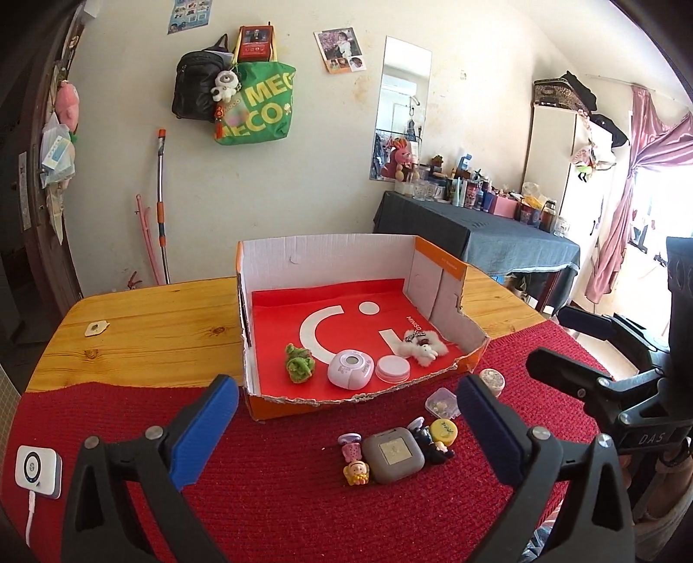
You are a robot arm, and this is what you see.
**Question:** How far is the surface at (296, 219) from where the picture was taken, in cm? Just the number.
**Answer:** 130.1

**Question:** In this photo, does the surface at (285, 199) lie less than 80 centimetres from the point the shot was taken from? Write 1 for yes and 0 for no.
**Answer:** 0

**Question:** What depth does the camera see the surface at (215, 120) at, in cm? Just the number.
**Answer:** 79.2

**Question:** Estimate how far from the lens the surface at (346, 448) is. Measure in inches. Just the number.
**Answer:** 8.1

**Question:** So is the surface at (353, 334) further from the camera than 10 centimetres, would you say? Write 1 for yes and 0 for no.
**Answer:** 1

